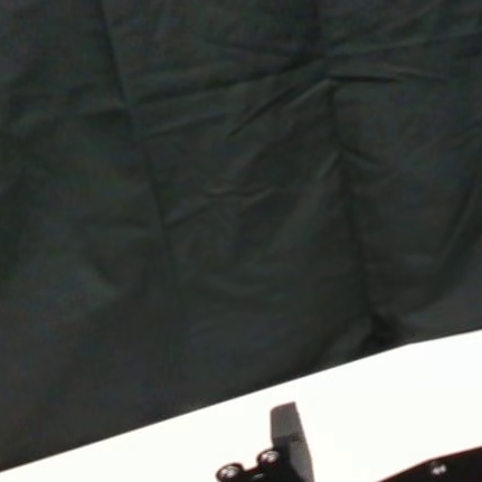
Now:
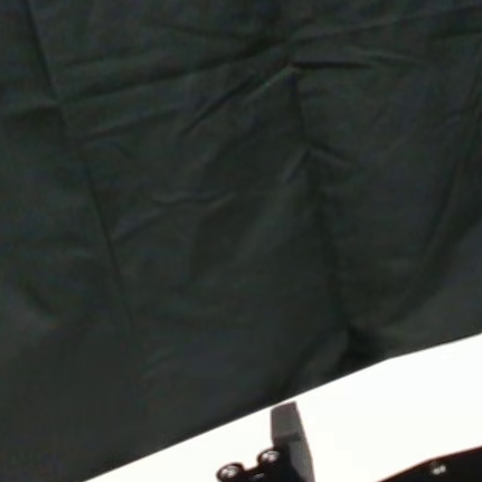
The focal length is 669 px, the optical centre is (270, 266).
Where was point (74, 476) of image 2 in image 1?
[124, 426]
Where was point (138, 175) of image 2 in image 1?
[190, 169]
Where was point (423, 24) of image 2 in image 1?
[449, 44]
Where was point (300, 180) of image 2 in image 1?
[332, 179]
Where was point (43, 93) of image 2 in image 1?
[115, 97]
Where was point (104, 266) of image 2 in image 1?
[158, 246]
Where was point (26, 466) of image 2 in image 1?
[85, 413]
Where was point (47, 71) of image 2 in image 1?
[120, 78]
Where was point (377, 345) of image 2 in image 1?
[397, 331]
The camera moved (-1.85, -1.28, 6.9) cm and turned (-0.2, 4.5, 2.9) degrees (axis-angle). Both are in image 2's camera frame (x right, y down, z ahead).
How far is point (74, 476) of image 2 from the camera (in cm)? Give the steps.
Same point in image 1: (124, 426)
Lens distortion: small
With the camera's turn undone = (124, 426) rotated by (0.2, -4.5, -2.9) degrees = (77, 435)
Disparity in y = 435 − 476 = -41 px
Pixels from centre = 435 − 266 = 169 px
Depth = (focal length × move down − pixels from centre × move ahead) ÷ disparity = (669 × (-1.28) − 169 × 6.9) ÷ (-41) = (-856.32 − 1166.1) ÷ (-41) = -2022.42 ÷ (-41) = 49.3 cm
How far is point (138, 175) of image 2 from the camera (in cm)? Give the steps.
Same point in image 1: (190, 169)
Lens distortion: small
With the camera's turn undone = (190, 169) rotated by (0.2, -4.5, -2.9) degrees = (131, 171)
Disparity in x = 131 − 138 = -7 px, too small to triangulate
Depth ≈ 45.5 cm
